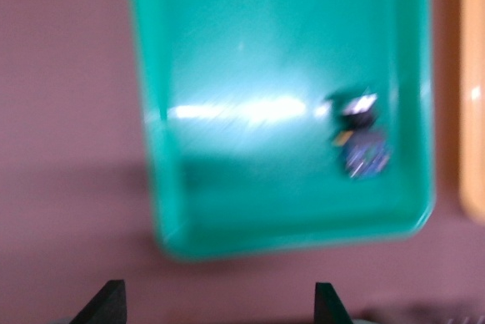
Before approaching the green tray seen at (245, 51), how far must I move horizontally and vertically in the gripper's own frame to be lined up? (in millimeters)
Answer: Right: 13 mm, up: 155 mm
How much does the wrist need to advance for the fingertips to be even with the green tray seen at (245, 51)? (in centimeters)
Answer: 14.9 cm
